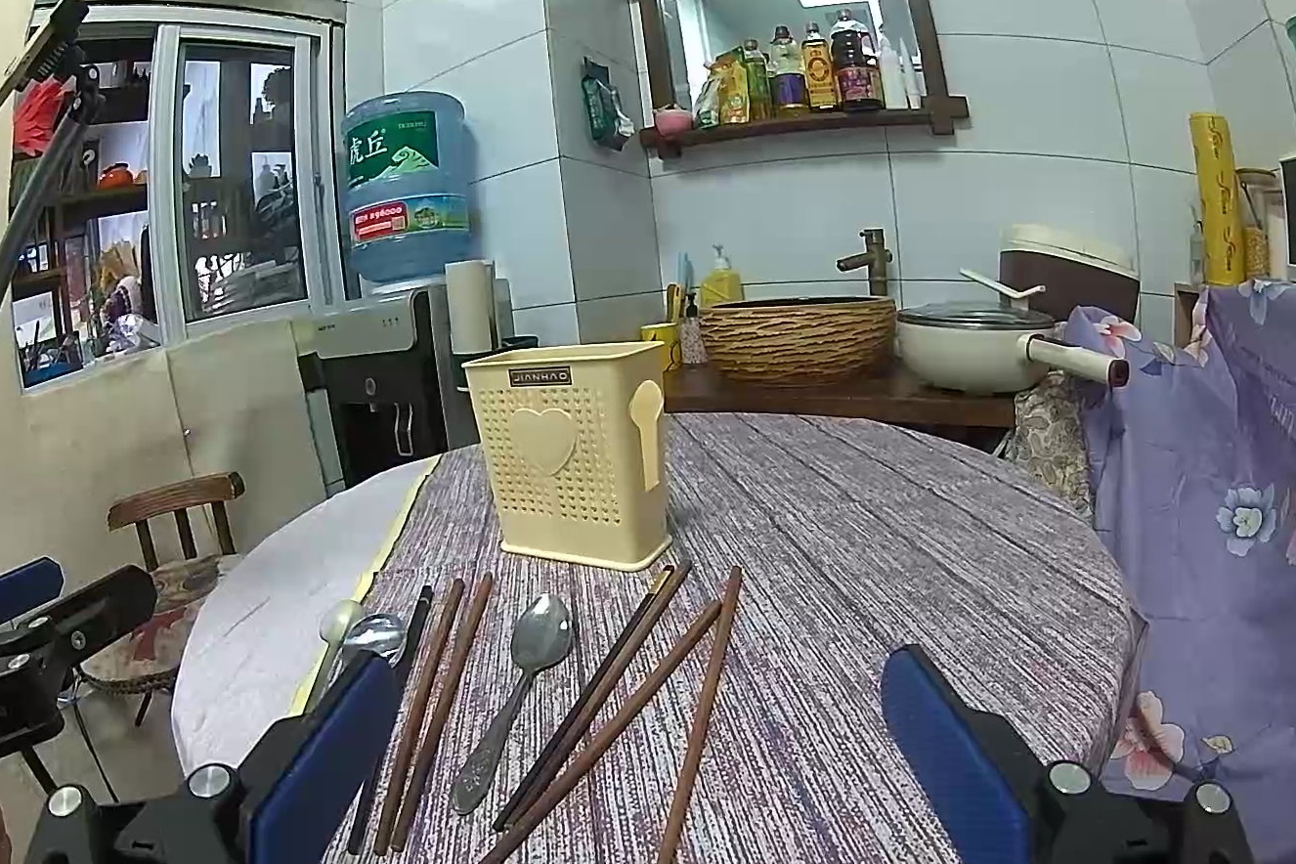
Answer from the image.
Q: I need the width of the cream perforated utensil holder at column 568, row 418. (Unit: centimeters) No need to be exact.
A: ~14 cm
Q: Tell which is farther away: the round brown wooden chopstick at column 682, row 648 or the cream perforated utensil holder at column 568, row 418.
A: The cream perforated utensil holder
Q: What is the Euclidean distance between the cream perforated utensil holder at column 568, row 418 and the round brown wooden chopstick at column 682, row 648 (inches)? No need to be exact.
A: ~7 in
